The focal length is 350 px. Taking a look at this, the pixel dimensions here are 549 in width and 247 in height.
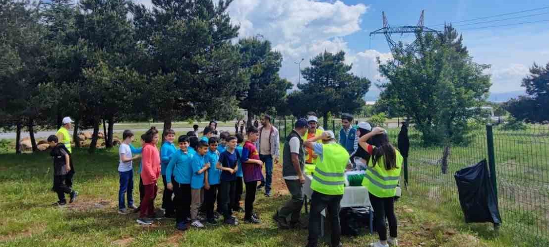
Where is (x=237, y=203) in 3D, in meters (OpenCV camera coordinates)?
(-0.74, 1.55, 6.98)

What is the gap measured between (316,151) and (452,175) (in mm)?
4872

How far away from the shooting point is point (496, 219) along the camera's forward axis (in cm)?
597

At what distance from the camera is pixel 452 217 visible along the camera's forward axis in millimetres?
6766

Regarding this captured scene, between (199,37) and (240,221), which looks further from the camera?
(199,37)

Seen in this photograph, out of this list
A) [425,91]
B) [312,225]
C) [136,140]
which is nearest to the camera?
[312,225]

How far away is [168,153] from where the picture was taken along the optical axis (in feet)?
20.5

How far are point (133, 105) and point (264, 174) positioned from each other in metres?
6.31

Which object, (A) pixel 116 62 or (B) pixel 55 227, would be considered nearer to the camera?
(B) pixel 55 227

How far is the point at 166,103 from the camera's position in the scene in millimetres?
13457

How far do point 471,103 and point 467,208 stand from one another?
16.0 ft

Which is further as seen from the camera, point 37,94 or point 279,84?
point 279,84

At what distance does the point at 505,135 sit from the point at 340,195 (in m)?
3.58

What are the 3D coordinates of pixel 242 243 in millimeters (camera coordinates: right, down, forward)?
(-498, 1796, 5400)

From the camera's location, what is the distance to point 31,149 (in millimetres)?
21393

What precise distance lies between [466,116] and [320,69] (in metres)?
17.9

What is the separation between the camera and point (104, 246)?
17.0 feet

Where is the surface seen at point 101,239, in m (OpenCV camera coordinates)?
(-2.75, 1.84, 5.46)

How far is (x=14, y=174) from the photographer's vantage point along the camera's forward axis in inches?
417

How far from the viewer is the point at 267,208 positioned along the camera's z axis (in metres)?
7.32

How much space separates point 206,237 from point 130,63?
10564 millimetres

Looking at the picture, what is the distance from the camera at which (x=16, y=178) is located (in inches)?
400

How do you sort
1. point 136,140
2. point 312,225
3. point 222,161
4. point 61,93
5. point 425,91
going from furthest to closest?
1. point 136,140
2. point 61,93
3. point 425,91
4. point 222,161
5. point 312,225
